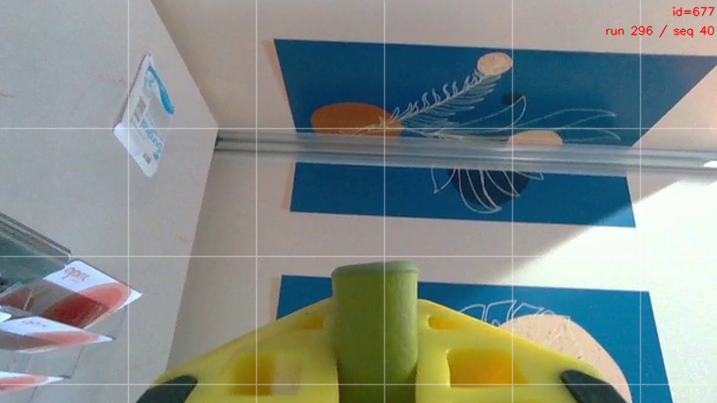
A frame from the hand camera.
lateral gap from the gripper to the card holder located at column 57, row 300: 183 millimeters to the left
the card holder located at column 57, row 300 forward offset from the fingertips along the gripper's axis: 131 millimeters
